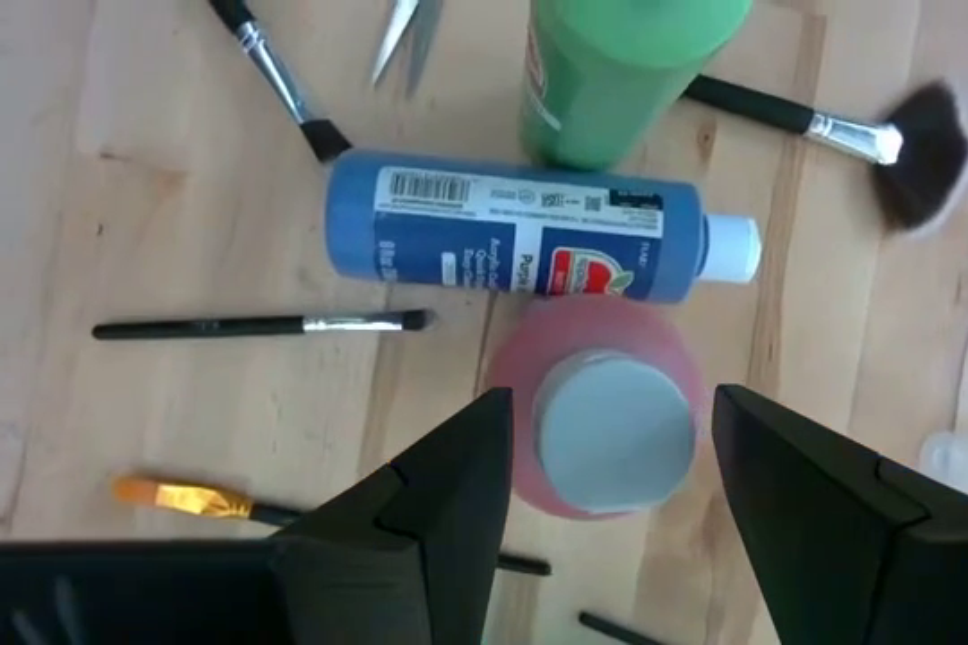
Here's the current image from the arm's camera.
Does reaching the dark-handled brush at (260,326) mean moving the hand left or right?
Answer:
Left.
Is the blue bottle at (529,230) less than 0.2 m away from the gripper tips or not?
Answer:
Yes.
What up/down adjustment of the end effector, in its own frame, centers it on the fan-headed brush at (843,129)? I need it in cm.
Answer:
Up 4 cm.
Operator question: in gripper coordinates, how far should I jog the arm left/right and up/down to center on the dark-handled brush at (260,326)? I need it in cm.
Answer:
Left 14 cm, then down 3 cm.
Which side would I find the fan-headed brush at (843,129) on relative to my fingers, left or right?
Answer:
Right.
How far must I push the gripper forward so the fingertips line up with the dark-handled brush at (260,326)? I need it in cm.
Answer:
13 cm.
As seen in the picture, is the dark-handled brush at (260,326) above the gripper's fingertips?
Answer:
Yes.
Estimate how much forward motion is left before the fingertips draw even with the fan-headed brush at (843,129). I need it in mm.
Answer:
180 mm.
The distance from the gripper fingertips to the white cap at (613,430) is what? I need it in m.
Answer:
0.01 m.
